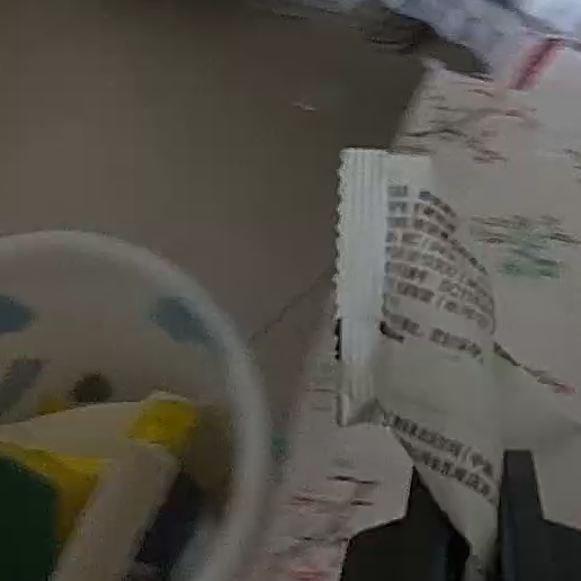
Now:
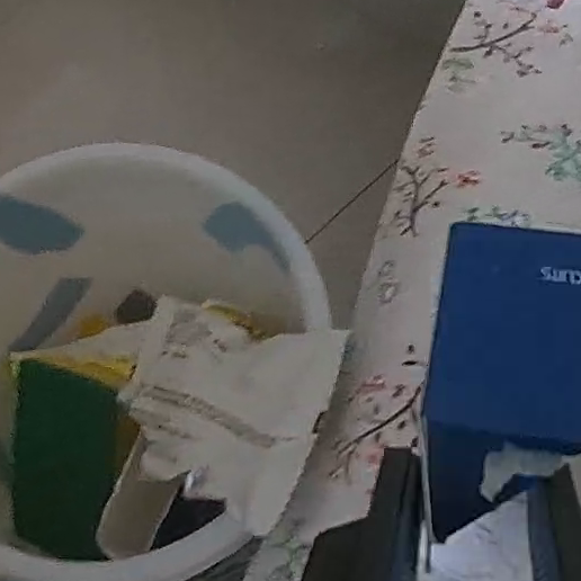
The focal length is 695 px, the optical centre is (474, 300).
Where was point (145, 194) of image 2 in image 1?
[91, 282]
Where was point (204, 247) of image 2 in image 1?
[152, 337]
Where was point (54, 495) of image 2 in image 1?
out of view
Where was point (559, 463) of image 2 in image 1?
moved
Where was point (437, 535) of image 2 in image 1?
out of view
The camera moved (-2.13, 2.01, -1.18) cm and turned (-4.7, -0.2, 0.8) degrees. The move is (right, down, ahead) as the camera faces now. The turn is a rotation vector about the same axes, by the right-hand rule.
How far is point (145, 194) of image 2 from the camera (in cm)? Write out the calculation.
In image 1: (91, 282)
Lens distortion: too large to triangulate
Depth: about 28.7 cm
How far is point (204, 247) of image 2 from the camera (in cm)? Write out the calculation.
In image 1: (152, 337)
Lens distortion: too large to triangulate
Depth: about 30.9 cm
